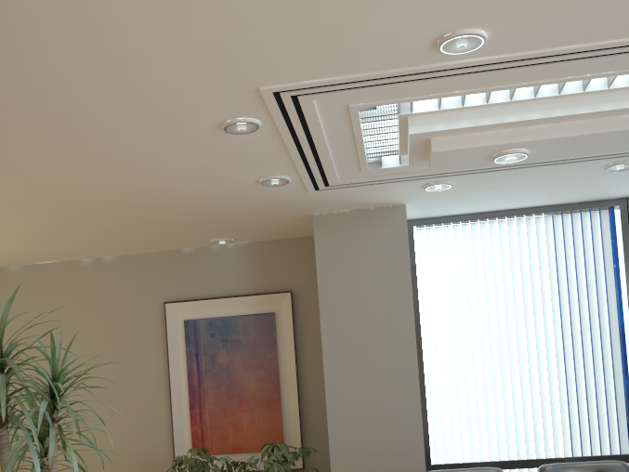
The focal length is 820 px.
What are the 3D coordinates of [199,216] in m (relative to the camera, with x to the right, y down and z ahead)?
(-0.96, -0.16, 6.92)

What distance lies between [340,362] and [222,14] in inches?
157

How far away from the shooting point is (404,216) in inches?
280

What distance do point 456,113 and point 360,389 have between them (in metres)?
2.79

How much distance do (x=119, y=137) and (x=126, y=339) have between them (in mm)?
3701

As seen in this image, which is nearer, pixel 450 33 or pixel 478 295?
pixel 450 33

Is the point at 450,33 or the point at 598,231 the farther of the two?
the point at 598,231

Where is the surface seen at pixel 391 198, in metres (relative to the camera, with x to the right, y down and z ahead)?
(0.62, -0.30, 6.88)

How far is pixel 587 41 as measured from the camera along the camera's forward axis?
4.15 metres

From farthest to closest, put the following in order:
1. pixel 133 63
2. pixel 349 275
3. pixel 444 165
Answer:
pixel 349 275 > pixel 444 165 > pixel 133 63

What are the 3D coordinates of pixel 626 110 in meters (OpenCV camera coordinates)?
(1.74, -0.68, 4.87)

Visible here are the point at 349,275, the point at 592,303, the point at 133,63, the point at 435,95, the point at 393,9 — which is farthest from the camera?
the point at 592,303

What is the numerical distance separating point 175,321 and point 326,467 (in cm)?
208

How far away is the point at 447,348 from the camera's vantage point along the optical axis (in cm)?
760

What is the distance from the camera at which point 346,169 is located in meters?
5.93

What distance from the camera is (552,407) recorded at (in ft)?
24.3

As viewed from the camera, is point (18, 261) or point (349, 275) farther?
point (18, 261)

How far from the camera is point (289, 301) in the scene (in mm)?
7959

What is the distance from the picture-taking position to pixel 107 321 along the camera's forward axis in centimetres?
818

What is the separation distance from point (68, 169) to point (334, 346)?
2.75m

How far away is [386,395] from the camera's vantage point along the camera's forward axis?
6.83 m

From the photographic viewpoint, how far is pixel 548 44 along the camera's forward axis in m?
4.13

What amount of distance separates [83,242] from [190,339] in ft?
4.60
